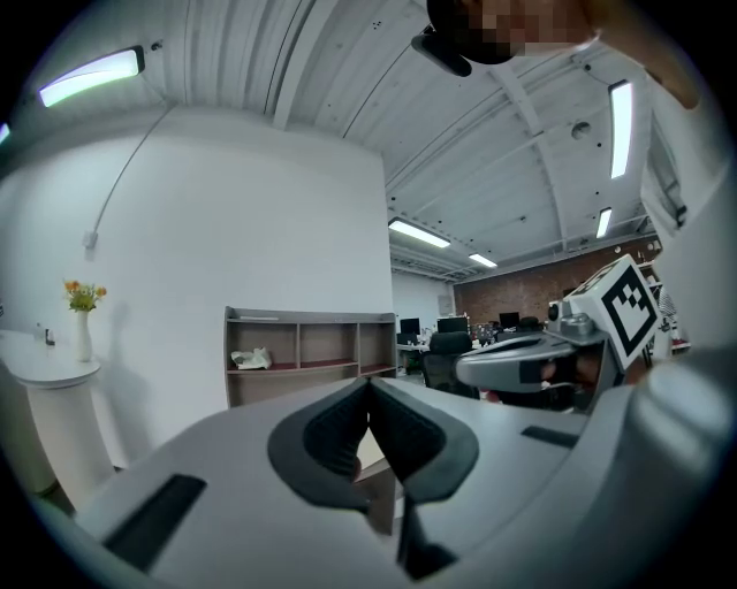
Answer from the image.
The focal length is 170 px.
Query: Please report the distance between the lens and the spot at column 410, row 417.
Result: The depth is 6.6 centimeters.
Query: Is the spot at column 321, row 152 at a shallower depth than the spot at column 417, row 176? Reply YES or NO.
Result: YES.
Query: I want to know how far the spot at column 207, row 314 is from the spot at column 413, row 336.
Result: I'd say 348.6 centimeters.
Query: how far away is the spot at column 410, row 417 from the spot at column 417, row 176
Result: Best guess: 234.0 centimeters.
